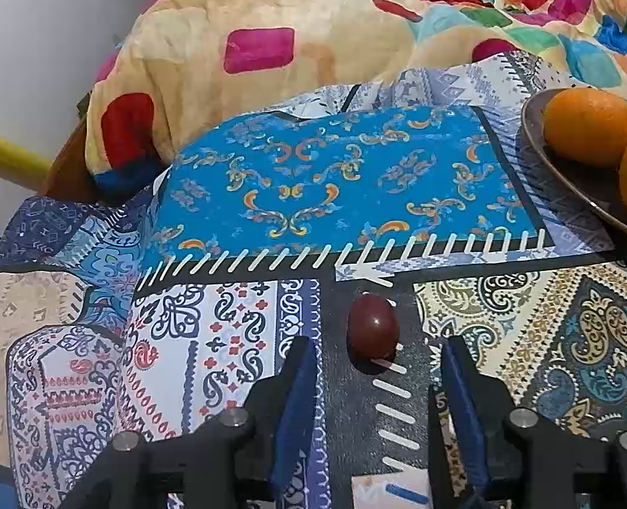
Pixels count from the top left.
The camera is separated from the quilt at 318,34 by 0.426 m.
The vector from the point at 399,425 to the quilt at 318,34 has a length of 0.461 m.
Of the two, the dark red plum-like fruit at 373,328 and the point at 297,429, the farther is the dark red plum-like fruit at 373,328.
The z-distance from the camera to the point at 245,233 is 0.190 m.
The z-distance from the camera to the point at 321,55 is 0.413 m.
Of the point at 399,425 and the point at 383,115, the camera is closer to the point at 399,425.
